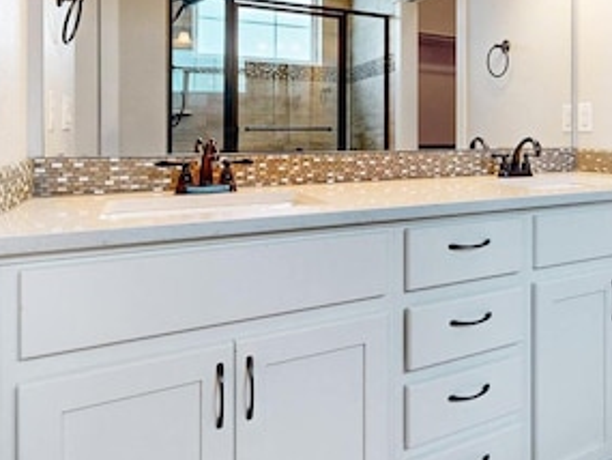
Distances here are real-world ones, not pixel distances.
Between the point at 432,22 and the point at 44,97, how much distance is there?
1.24 meters

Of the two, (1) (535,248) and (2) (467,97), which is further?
(2) (467,97)

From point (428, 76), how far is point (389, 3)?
29 centimetres

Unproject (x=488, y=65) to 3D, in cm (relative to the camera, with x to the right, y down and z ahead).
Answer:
(72, -65, 204)

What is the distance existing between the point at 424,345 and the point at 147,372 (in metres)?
0.57

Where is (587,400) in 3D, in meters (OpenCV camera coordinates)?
(0.80, 0.49, 1.46)

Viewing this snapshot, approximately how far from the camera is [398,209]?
121 cm

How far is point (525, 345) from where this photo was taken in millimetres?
1381

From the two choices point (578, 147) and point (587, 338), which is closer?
point (587, 338)

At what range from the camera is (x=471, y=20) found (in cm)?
200

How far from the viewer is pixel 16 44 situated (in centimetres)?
140

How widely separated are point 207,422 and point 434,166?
1.19m

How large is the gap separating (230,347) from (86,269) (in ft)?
0.92

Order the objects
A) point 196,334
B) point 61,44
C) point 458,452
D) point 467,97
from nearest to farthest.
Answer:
point 196,334
point 458,452
point 61,44
point 467,97

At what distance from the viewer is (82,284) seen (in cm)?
104

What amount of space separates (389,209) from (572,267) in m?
0.61

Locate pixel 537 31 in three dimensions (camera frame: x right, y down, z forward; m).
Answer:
(0.93, -0.80, 2.03)

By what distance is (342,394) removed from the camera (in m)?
1.21

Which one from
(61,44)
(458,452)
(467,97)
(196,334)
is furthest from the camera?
(467,97)

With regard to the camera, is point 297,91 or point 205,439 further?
point 297,91

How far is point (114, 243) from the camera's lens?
1039 millimetres

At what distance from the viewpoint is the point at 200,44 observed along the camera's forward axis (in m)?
1.72

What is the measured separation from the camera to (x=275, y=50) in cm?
178
